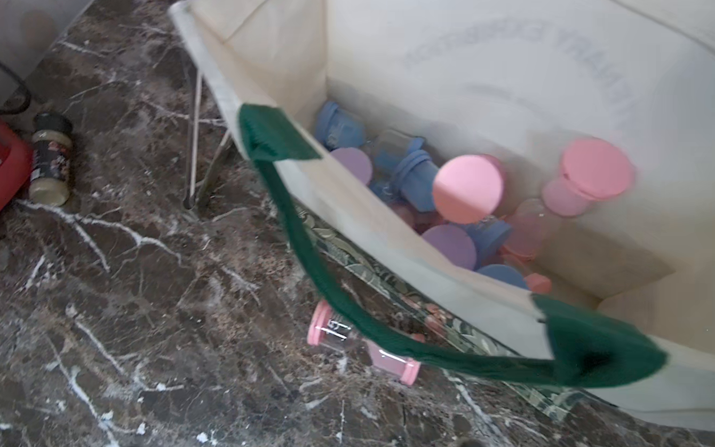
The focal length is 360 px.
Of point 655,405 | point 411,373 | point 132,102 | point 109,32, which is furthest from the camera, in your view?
point 109,32

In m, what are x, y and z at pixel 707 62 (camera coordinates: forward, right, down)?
(0.224, 0.176, -0.075)

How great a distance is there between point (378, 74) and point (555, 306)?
23.2 centimetres

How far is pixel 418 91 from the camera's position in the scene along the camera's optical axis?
1.060 ft

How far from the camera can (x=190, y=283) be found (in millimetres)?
363

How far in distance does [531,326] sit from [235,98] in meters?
0.171

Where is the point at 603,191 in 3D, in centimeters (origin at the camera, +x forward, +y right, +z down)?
(25.5, 15.0, -1.6)

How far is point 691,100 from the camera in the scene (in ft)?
0.770

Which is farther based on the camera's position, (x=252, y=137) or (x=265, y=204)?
(x=265, y=204)

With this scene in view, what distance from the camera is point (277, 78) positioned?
0.277 metres

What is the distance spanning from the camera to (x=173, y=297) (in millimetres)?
356

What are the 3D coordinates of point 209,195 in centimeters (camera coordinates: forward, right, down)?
(40.5, -17.5, -3.1)

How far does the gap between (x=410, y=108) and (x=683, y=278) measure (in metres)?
0.224

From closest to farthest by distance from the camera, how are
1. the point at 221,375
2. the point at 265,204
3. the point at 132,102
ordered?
1. the point at 221,375
2. the point at 265,204
3. the point at 132,102

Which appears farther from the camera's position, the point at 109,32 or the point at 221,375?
the point at 109,32

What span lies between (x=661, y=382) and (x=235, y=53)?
0.256m

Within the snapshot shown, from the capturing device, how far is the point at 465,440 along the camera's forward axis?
1.043ft

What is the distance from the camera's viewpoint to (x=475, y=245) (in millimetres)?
290

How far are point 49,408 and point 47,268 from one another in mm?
148

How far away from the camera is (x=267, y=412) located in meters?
0.318

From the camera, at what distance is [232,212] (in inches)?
15.62

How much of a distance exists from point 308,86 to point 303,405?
10.71 inches

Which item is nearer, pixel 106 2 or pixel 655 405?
pixel 655 405
